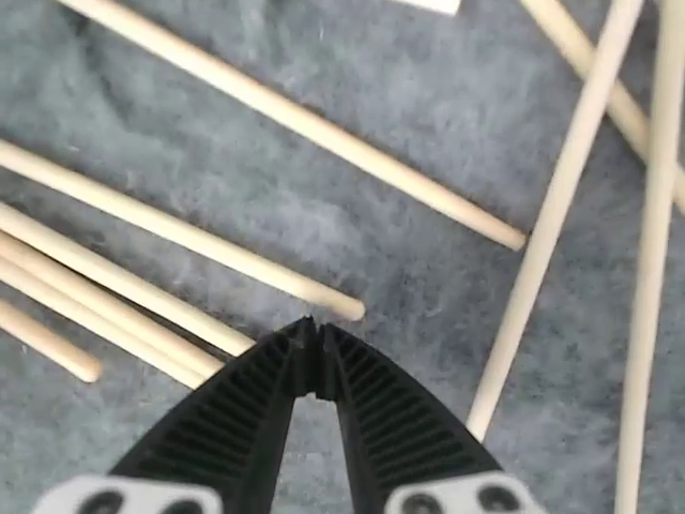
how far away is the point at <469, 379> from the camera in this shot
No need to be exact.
That's 14 centimeters.
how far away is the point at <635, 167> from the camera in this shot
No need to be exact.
That's 13 centimeters.
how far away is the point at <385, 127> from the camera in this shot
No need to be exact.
That's 13 centimeters.
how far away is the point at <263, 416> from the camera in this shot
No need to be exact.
That's 9 centimeters.
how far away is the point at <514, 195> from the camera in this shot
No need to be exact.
That's 13 centimeters.
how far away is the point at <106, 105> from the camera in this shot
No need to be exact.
That's 12 centimeters.
